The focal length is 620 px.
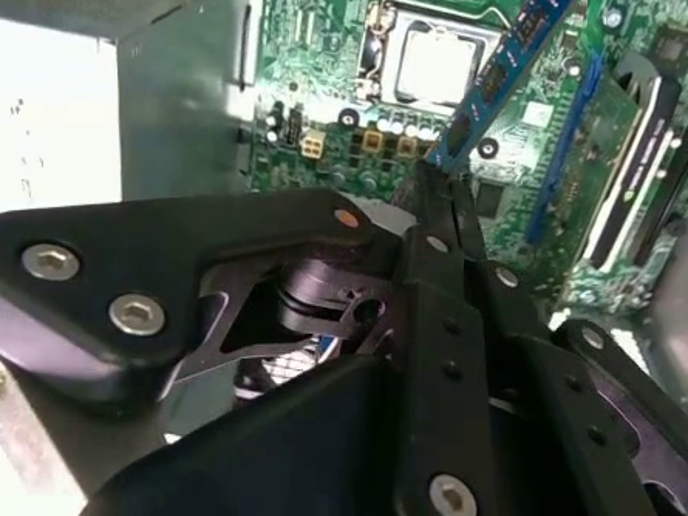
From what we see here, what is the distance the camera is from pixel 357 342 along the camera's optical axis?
11.9 centimetres

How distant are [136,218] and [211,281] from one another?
14 mm

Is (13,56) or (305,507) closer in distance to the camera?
(305,507)

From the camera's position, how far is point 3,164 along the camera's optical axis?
192 mm

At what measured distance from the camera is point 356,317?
12.0 cm

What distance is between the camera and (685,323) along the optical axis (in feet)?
1.039

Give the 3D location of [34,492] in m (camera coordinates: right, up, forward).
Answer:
(-0.037, -0.028, 0.076)

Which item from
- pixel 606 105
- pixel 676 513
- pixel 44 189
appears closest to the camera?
pixel 676 513

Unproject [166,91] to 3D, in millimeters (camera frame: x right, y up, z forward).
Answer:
(-61, 58, 215)

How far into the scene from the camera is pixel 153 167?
0.218 m

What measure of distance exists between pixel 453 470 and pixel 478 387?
18 mm

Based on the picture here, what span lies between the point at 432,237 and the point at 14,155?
0.135m

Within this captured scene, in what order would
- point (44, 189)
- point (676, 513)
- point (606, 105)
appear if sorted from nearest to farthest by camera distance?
1. point (676, 513)
2. point (44, 189)
3. point (606, 105)

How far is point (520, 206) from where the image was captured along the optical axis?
13.20 inches

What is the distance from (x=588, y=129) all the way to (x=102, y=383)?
0.258 metres

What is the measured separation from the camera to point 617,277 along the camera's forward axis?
0.351 meters

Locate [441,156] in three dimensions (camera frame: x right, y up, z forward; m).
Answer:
(0.029, 0.030, 0.180)

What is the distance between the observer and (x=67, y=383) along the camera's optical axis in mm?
74

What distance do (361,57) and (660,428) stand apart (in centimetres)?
23.9

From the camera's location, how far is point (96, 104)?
17.7cm

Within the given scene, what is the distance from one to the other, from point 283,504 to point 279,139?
28.1cm

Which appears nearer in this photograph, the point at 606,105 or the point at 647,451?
the point at 647,451
